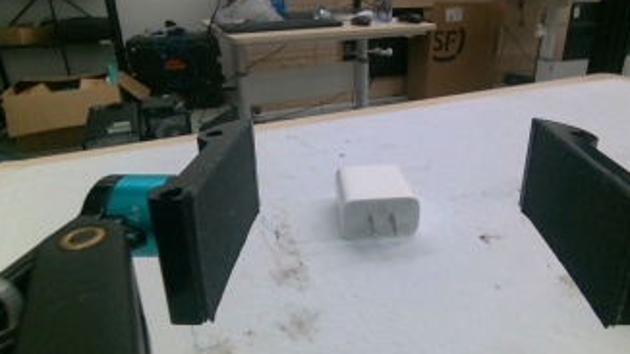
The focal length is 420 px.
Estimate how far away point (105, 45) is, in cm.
270.4
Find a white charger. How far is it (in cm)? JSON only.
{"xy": [377, 204], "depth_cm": 25.0}
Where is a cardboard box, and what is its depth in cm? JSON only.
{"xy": [451, 59], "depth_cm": 274.9}
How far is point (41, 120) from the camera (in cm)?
198.8
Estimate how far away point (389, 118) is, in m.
0.47
